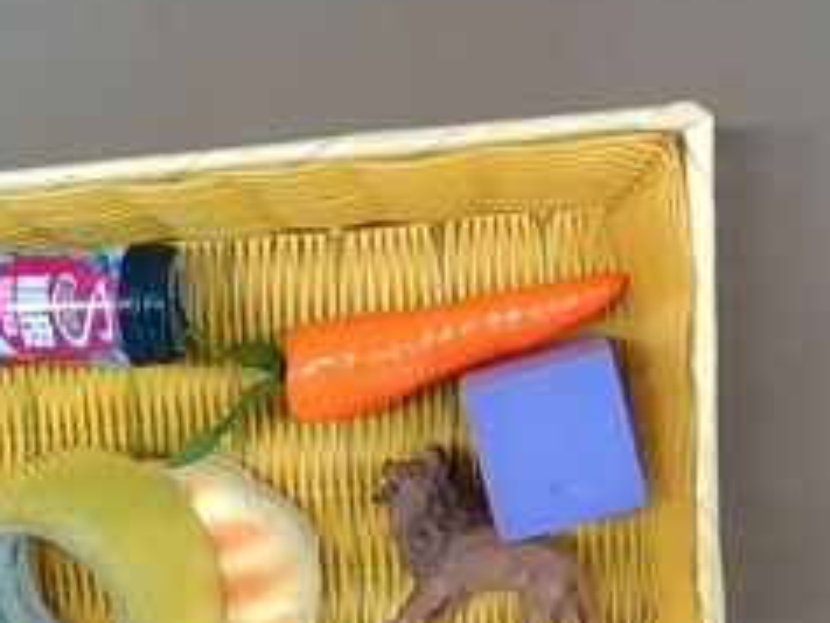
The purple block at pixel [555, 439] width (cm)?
Maybe 6.0 cm.

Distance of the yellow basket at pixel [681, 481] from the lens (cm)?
Somewhere near 52.2 cm.

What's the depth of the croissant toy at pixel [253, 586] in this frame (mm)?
Approximately 549 mm.

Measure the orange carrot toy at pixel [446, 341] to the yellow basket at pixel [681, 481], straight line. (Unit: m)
Just about 0.107 m.

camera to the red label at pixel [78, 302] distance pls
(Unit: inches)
Roughly 20.3 in from the viewpoint.

